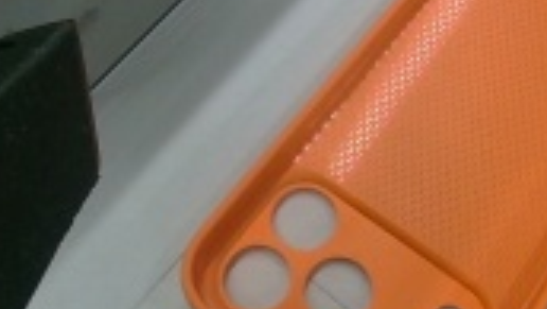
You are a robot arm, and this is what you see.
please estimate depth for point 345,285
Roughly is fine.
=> 17 cm
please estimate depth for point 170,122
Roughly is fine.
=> 19 cm
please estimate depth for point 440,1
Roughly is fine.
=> 20 cm
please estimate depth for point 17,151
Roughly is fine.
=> 8 cm
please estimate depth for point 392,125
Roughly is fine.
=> 18 cm
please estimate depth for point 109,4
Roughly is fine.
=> 18 cm
